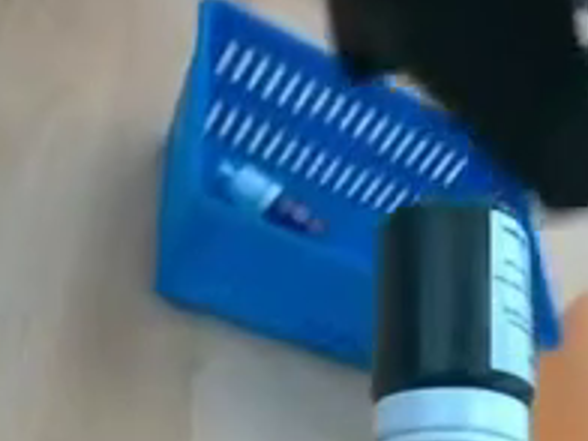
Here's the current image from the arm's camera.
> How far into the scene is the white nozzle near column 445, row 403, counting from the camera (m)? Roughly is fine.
About 0.10 m.
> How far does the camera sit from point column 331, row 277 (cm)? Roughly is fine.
About 32 cm from the camera.
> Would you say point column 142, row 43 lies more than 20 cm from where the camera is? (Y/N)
Y
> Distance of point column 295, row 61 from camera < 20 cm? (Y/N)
N
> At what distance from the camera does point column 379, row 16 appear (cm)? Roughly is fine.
The depth is 18 cm.
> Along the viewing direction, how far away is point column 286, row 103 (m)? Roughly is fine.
Point column 286, row 103 sits about 0.40 m away.
